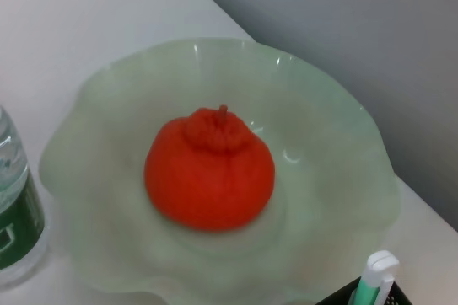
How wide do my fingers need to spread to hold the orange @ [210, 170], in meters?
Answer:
about 0.084 meters
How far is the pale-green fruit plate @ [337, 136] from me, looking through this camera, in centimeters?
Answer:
about 37.3 centimeters
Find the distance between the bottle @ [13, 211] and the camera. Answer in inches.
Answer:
about 9.9 inches
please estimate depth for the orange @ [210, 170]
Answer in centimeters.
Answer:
about 31.8 centimeters
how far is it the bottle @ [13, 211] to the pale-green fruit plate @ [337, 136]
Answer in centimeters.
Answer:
about 21.6 centimeters
